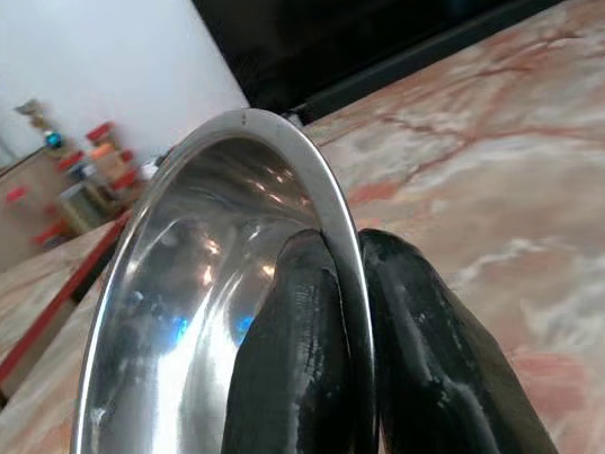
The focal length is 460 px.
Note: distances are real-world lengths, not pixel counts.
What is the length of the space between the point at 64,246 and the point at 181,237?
90.8cm

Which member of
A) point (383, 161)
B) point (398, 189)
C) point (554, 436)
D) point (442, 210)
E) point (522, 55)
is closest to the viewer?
point (554, 436)

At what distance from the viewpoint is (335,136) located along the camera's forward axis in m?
0.693

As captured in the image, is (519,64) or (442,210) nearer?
(442,210)

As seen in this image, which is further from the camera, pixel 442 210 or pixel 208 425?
pixel 442 210

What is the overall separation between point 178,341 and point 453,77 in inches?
23.84

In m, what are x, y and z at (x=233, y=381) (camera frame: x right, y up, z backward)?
(-0.010, -0.022, -0.066)

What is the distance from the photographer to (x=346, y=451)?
6.9 cm

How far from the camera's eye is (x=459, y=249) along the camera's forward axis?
13.51 inches

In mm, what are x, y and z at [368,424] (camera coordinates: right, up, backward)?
(10, -30, -70)

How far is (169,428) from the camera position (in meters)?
0.179

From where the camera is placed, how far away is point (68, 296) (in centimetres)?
76.6

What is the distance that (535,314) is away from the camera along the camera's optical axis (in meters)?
0.264

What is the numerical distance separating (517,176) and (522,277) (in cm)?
12.5

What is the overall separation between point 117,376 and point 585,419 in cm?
20.5

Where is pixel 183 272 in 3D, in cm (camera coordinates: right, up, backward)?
(-5.1, -1.9, -19.2)

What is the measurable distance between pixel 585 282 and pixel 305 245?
24.4 cm

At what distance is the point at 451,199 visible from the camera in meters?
0.402

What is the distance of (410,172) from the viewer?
478 millimetres

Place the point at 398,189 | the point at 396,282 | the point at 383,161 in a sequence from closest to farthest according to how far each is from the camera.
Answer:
the point at 396,282 < the point at 398,189 < the point at 383,161

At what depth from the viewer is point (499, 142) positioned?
442 mm

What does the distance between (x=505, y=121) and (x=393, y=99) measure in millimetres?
256

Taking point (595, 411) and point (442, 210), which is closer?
point (595, 411)
